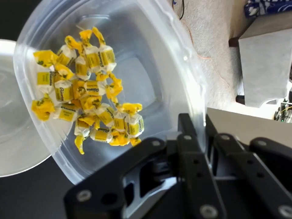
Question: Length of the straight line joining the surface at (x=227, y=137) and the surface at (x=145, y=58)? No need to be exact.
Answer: 12cm.

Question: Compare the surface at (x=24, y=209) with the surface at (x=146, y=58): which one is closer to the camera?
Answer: The surface at (x=146, y=58).

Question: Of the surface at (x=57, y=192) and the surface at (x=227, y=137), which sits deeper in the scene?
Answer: The surface at (x=57, y=192).

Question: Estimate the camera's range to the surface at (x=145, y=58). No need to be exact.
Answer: 22cm.

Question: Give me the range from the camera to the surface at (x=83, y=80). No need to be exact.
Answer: 21cm.

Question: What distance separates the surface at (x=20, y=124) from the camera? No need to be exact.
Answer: 36cm.

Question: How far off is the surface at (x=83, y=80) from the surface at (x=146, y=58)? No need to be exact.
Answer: 6cm.

